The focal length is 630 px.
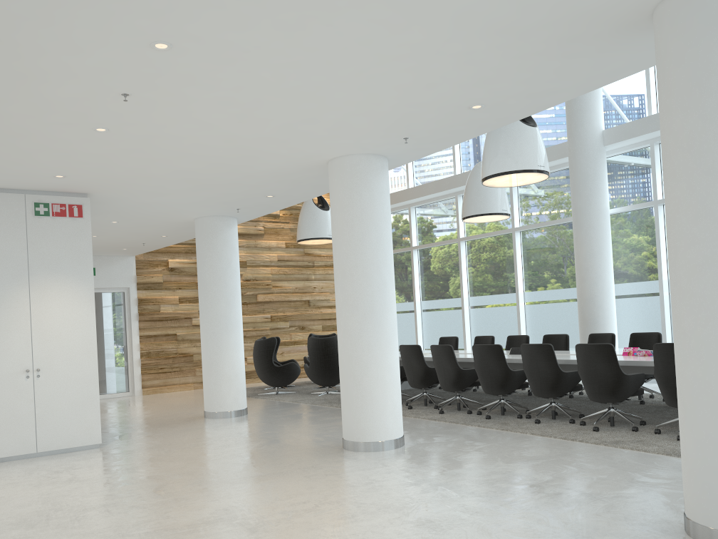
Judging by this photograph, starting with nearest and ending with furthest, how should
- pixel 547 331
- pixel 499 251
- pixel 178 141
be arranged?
pixel 178 141
pixel 547 331
pixel 499 251

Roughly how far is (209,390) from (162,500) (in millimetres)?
4656

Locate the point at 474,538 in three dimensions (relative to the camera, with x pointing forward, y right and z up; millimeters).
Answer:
(3726, 701, -1626)

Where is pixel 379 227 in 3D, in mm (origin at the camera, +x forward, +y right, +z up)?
(6682, 213, 434)

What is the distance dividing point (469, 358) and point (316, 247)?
8.26 metres

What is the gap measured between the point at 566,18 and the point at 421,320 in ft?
41.1

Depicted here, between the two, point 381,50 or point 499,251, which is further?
point 499,251

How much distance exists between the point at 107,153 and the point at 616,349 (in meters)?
9.15

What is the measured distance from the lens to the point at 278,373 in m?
12.2

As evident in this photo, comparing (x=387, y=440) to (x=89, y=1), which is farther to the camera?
(x=387, y=440)

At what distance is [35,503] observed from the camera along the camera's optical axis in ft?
16.7

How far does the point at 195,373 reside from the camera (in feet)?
47.7

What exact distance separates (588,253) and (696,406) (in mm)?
8352

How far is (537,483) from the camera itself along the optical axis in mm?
4896

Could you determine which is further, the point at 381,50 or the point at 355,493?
the point at 355,493

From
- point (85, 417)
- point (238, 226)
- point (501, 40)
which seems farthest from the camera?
point (238, 226)

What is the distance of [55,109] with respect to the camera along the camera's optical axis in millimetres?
4921

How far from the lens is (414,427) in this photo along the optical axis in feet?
25.5

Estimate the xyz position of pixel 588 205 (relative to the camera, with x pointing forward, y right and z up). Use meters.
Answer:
(11.53, 4.14, 1.14)

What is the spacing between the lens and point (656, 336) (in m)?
8.93

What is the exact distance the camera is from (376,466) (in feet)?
18.9

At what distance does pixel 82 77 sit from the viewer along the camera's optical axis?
4.36 metres

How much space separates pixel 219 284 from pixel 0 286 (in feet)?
10.4
